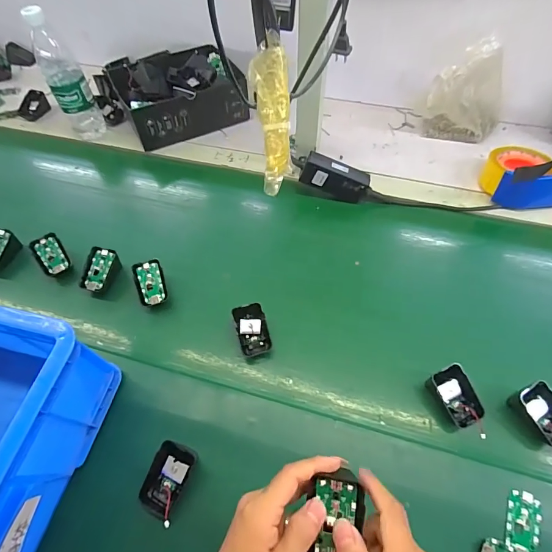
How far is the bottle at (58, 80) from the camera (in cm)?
69.1
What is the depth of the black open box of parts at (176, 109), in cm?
76.6
